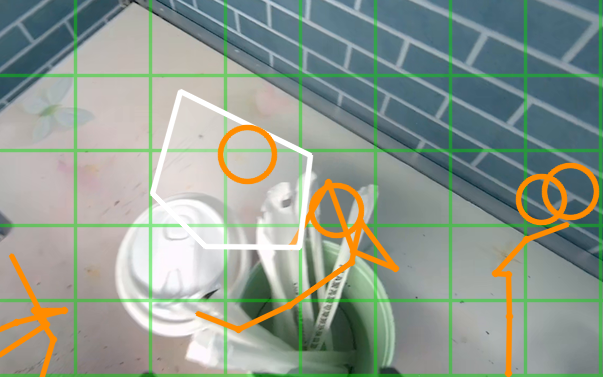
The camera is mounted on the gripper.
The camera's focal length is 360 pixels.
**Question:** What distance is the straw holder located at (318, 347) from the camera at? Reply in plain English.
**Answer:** The distance between the lens and the straw holder located at (318, 347) is 12.0 inches.

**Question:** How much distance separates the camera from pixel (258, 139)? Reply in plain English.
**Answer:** Pixel (258, 139) has a depth from the camera of 19.2 inches.

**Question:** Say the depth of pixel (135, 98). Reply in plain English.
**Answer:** The distance from the camera to pixel (135, 98) is 19.9 inches.

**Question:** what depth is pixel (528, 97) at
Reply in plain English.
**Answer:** The depth of pixel (528, 97) is 14.6 inches.

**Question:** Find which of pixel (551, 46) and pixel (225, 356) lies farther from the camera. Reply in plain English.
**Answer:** Comparing how far pixel (551, 46) and pixel (225, 356) are from the camera, the farther is pixel (551, 46).

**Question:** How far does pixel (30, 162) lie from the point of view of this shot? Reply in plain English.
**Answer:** Looking through the camera, pixel (30, 162) is about 17.7 inches away.

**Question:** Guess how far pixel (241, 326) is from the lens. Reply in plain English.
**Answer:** Relative to the camera, pixel (241, 326) sits at a depth of 8.7 inches.

